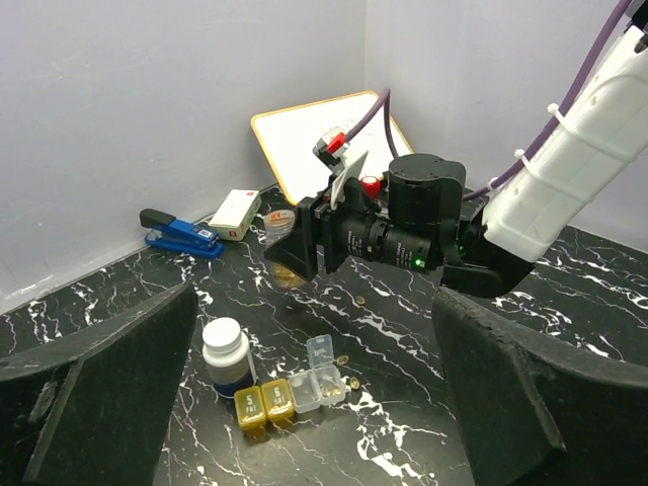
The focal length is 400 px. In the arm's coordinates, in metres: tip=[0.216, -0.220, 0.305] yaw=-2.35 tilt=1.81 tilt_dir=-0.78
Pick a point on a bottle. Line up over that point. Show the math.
Bottle: pixel (226, 348)
Spot straight below the gripper: below the image
Error right in the image ≈ -0.099 m
Error up in the image ≈ 0.152 m
Image right, in the arm's axes = (cos(yaw), sin(yaw)) = (cos(-2.35), sin(-2.35)) = (-0.703, -0.711)
Image up, in the arm's axes = (-sin(yaw), cos(yaw)) = (0.711, -0.703)
Move = error right · image right + error up · image up = -0.099 · (-0.703, -0.711) + 0.152 · (0.711, -0.703) = (0.178, -0.036) m
New position = tip + move = (0.216, -0.220) + (0.178, -0.036) = (0.394, -0.256) m
Length of the move = √(0.178² + (-0.036)²) = 0.182 m
Already lined up (within 0.02 m)? 0.182 ≥ 0.02, so no
